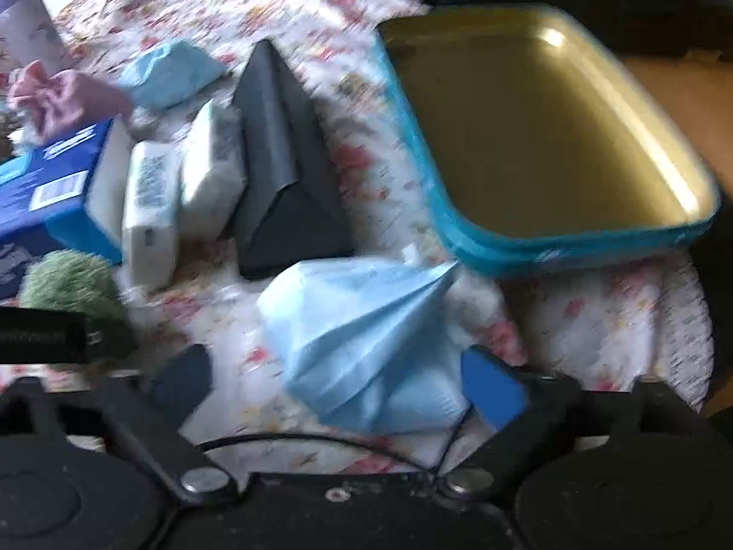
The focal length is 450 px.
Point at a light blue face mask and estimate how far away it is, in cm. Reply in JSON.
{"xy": [357, 332], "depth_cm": 16.8}
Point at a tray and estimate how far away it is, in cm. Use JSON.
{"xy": [549, 162], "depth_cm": 30.1}
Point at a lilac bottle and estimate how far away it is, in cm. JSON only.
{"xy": [20, 14], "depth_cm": 35.8}
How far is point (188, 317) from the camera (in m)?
0.233
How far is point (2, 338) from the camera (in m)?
0.126
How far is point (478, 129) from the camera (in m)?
0.327
